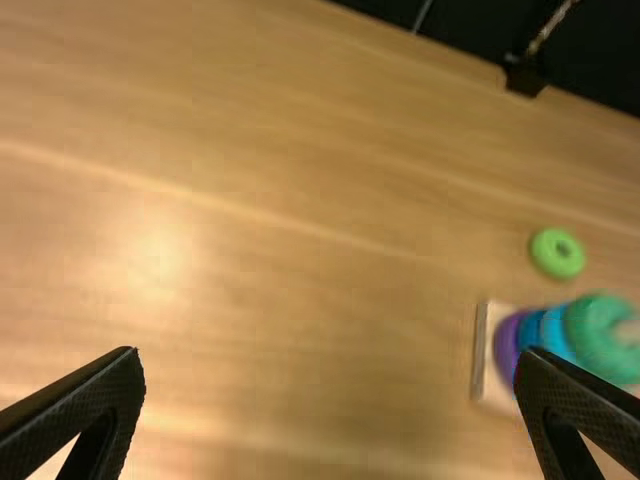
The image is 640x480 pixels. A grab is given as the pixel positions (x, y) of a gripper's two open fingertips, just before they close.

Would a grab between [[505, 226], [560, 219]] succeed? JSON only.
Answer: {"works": false, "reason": "misses"}

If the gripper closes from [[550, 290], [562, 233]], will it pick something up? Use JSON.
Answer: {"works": true}

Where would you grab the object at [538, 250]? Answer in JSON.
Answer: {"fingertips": [[527, 227], [575, 288]]}

